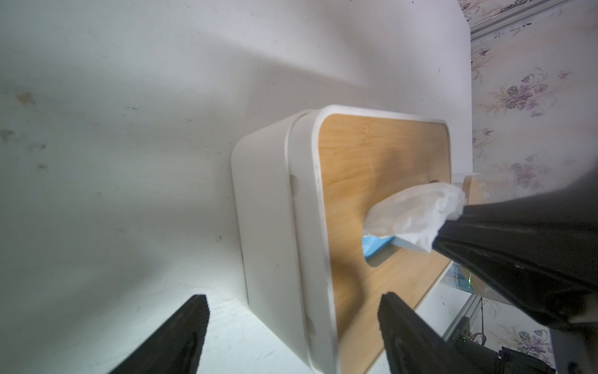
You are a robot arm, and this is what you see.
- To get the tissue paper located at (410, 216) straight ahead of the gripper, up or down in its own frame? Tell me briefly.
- It's up.
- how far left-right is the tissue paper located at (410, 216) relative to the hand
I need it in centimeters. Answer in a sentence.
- The off-center distance of the tissue paper located at (410, 216) from the gripper centerline is 5.6 centimeters to the right.
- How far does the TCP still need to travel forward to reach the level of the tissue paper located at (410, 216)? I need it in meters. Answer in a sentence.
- Only counting the approach direction, the tissue paper located at (410, 216) is forward of the fingertip plane by 0.023 meters.
